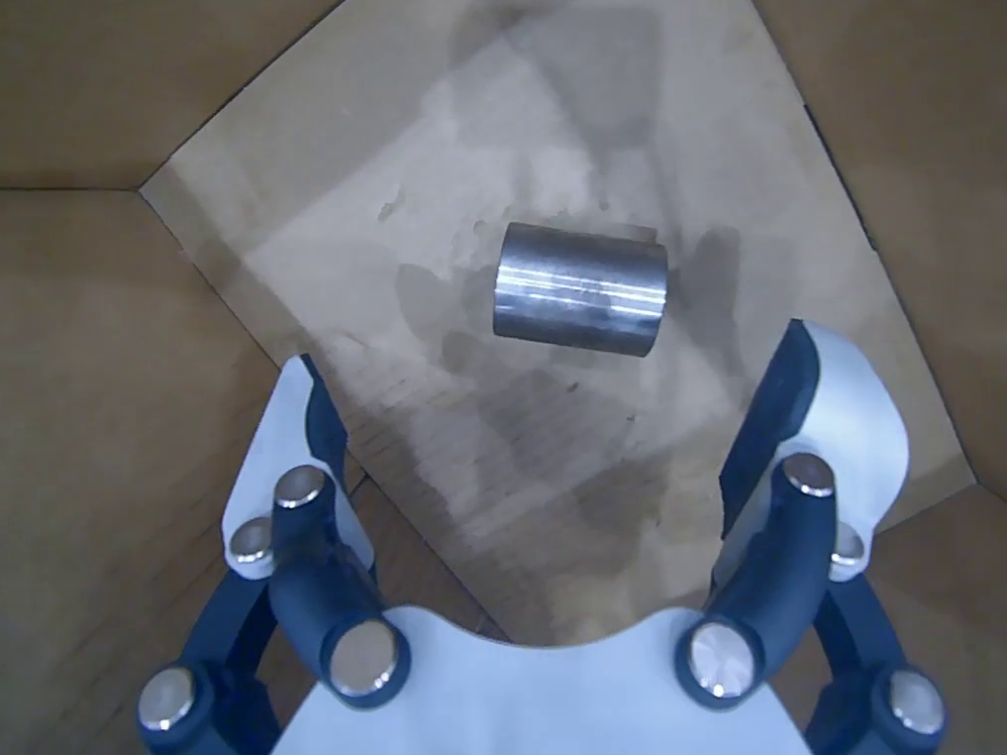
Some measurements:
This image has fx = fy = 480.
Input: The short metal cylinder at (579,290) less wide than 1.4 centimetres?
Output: No.
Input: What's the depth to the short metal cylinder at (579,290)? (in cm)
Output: About 13.1 centimetres.
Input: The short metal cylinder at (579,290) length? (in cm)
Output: About 4.7 centimetres.
